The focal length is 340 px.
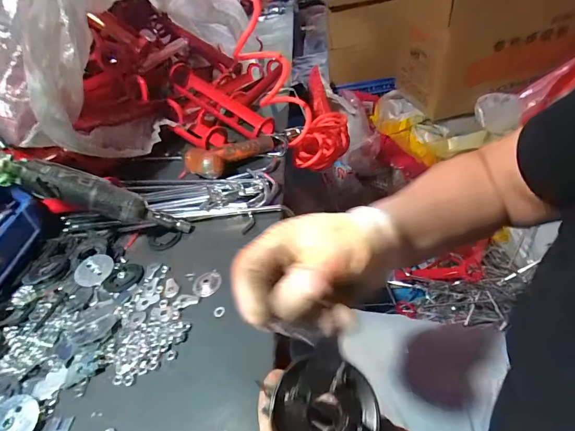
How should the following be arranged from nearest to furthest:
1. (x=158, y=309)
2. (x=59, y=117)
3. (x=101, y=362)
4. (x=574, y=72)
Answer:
(x=101, y=362)
(x=158, y=309)
(x=59, y=117)
(x=574, y=72)

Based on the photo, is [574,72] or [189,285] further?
[574,72]

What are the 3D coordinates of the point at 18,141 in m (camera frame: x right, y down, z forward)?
(-0.398, -0.109, 0.502)

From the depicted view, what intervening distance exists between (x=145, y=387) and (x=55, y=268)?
0.781ft

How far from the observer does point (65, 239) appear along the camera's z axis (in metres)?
0.499

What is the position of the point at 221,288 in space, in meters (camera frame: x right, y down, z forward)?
(-0.075, 0.083, 0.387)

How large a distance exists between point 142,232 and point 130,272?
7.9 centimetres

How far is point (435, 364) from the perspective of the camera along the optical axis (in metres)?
0.432

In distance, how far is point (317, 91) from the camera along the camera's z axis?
1.008m

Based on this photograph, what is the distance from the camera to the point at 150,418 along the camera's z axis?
0.969 ft

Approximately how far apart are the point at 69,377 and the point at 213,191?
11.18 inches

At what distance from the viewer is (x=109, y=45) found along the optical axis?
587mm

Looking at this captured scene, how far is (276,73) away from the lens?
76.7 centimetres

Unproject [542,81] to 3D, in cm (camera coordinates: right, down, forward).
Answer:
(61.0, -32.1, 80.9)

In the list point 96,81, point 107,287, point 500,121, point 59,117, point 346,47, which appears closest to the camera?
point 107,287

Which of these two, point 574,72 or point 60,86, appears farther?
point 574,72

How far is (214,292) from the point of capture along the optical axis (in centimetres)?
38.4

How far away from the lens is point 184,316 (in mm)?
366

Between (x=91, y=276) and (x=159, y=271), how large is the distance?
91 mm

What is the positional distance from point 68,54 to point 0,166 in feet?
0.584

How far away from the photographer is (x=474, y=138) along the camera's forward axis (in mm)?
917

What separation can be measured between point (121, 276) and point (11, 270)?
0.142 m
